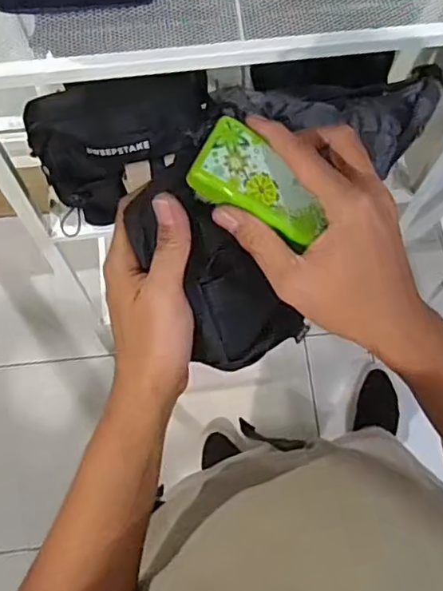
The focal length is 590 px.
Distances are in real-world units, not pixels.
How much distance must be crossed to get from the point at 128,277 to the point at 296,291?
0.366 ft

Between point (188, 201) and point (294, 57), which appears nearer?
point (188, 201)

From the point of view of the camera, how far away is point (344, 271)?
34.5cm

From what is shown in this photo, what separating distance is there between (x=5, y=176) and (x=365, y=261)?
0.494m

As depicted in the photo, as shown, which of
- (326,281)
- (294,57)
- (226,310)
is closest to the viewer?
(326,281)

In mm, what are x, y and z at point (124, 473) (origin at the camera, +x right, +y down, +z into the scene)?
(-60, 107, 383)

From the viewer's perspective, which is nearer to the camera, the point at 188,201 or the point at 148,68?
the point at 188,201

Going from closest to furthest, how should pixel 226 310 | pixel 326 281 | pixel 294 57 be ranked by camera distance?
pixel 326 281, pixel 226 310, pixel 294 57

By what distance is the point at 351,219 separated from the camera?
33.7 cm

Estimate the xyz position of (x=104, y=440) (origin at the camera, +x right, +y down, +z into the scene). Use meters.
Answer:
(-0.073, 0.087, 0.383)

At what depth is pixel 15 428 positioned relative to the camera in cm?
139.9

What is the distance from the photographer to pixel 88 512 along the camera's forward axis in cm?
38.0

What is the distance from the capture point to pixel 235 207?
0.355 meters

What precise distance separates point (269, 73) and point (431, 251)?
2.548 feet

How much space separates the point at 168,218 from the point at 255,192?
0.056 metres

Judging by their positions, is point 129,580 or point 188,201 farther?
point 129,580

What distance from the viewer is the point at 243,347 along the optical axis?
41.7 centimetres

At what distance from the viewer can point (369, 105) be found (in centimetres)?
75.9

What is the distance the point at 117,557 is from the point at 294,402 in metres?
1.088

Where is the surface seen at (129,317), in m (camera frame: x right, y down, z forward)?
(-0.058, 0.012, 0.378)

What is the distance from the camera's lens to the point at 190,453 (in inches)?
54.83

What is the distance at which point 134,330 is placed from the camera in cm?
37.7

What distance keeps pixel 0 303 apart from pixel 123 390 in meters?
1.211
